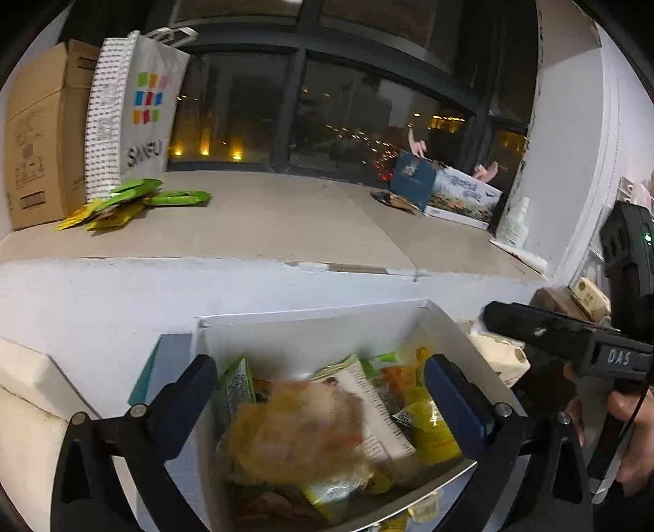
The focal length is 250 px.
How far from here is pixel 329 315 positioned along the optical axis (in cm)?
26.7

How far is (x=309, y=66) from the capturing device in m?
0.56

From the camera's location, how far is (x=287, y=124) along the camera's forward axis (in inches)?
25.44

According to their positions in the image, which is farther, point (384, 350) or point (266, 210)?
point (266, 210)

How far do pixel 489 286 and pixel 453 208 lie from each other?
0.33 meters

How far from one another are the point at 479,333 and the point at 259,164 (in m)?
0.74

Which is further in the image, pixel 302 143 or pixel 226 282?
pixel 302 143

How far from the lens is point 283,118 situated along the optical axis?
0.63 m

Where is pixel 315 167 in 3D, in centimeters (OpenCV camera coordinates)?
(-2.2, -38.3, 77.0)

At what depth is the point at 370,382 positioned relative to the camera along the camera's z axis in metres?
0.28

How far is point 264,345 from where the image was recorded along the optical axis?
0.26m

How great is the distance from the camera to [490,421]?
5.9 cm

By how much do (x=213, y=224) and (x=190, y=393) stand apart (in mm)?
329

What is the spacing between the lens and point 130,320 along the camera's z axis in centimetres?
29.5

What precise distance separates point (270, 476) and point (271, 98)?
33.33 inches

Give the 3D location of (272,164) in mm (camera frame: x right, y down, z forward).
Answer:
(-158, -376, 724)

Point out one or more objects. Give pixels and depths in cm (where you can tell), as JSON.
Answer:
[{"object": "cardboard box", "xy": [37, 139]}, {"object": "printed box", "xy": [458, 192], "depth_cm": 62.5}, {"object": "white box", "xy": [315, 319], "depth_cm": 26.2}, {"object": "blurred yellow packet", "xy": [299, 430], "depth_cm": 17.0}, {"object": "SANFU paper bag", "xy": [139, 111], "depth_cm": 36.3}]

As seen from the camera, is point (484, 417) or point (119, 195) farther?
point (119, 195)
